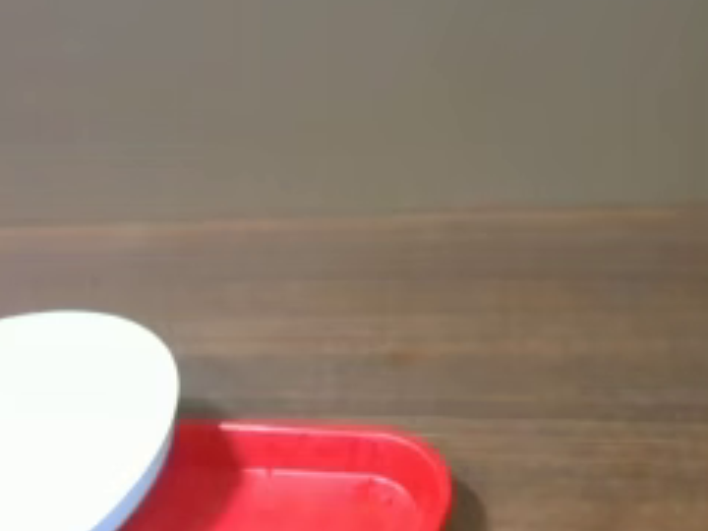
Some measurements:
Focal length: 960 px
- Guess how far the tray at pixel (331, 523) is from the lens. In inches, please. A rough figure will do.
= 15
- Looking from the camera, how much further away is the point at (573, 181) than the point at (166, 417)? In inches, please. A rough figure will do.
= 7
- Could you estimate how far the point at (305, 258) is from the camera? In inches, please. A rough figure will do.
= 24
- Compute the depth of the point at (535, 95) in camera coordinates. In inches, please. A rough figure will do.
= 23
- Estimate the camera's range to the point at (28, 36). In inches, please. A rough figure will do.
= 26
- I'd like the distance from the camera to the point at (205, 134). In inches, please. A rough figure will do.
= 26
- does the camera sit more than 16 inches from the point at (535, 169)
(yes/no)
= Yes
